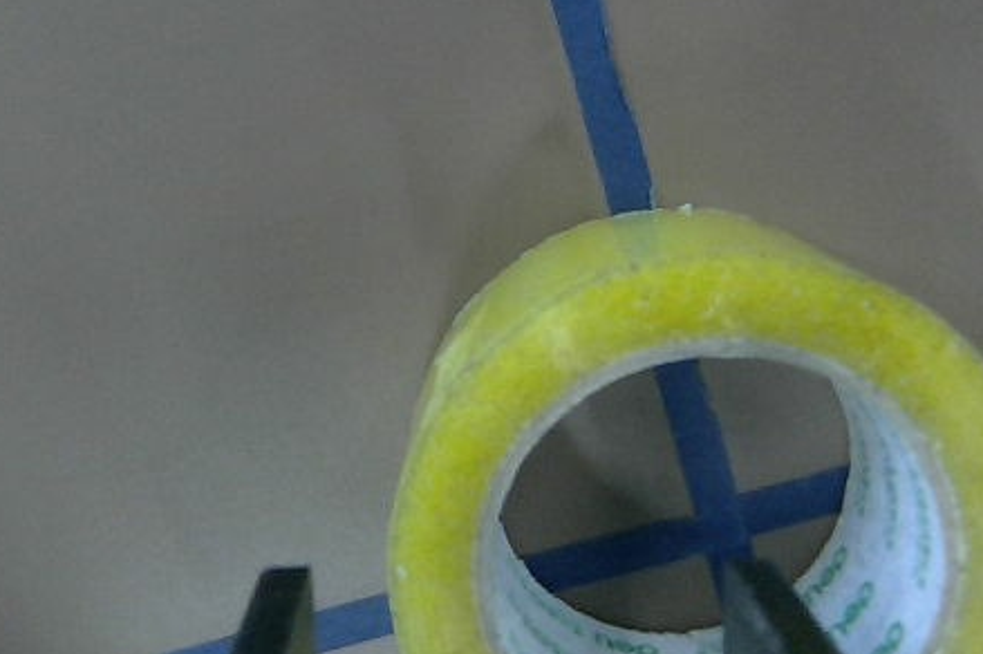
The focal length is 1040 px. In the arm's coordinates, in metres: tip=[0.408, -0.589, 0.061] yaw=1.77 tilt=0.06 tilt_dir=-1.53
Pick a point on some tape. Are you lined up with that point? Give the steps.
Tape: at (706, 310)
Where the gripper would land: (513, 556)
Error right in the image ≈ 0.032 m
Error up in the image ≈ 0.044 m
Image right, in the arm's axes = (cos(yaw), sin(yaw)) = (cos(1.77), sin(1.77)) = (-0.198, 0.980)
Image up, in the arm's axes = (-sin(yaw), cos(yaw)) = (-0.980, -0.198)
Move = error right × image right + error up × image up = 0.032 × (-0.198, 0.980) + 0.044 × (-0.980, -0.198) = (-0.049, 0.023) m
Goal = tip + move = (0.408, -0.589) + (-0.049, 0.023) = (0.359, -0.566) m
Length of the move = √((-0.049)² + 0.023²) = 0.054 m
Lined up (within 0.02 m)? 0.054 ≥ 0.02, so no
